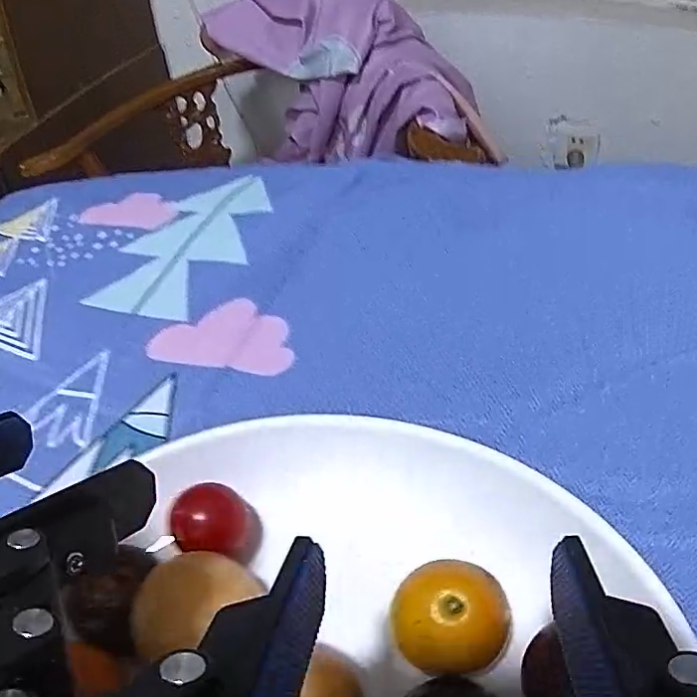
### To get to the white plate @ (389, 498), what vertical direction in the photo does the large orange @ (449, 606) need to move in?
up

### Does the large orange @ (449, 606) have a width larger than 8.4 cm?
no

